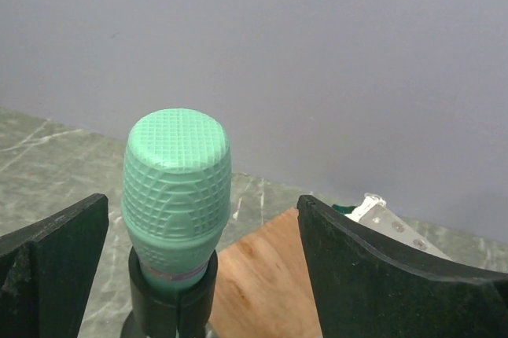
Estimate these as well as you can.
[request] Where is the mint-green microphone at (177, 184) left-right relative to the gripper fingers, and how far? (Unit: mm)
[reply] left 6 mm
